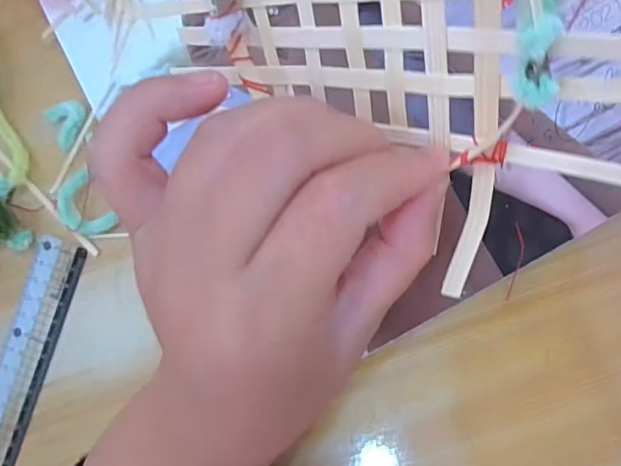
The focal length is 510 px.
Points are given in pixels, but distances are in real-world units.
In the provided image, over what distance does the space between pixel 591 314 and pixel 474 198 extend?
0.337ft

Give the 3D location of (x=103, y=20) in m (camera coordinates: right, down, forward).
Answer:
(-0.103, -0.112, 0.301)

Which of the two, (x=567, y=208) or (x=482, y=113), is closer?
(x=482, y=113)

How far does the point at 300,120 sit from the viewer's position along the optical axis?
13.4cm

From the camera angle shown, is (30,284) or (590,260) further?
(30,284)

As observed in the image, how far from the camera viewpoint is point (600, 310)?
0.210m

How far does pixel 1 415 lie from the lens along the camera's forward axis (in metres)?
0.318

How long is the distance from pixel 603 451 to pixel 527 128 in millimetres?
153

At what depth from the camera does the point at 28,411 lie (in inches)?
12.28

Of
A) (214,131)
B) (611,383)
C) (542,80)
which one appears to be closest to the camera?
(542,80)

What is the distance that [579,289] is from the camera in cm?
21.3

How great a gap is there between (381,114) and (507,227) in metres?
0.093

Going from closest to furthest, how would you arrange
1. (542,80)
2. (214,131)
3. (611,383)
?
(542,80)
(214,131)
(611,383)

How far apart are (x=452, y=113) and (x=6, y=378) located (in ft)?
0.933

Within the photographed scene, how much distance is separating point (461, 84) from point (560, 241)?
0.354 ft

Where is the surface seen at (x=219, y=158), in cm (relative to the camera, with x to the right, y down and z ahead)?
(-2.2, -1.9, 14.1)

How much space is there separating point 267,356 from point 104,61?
0.223 m

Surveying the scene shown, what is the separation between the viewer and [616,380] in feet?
0.675

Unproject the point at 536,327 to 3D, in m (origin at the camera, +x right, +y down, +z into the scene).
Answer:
(0.106, 0.044, 0.220)

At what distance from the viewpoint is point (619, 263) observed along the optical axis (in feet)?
0.679

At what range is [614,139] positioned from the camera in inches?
8.11

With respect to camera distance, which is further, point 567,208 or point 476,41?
point 567,208

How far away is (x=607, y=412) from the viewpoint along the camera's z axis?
208 mm
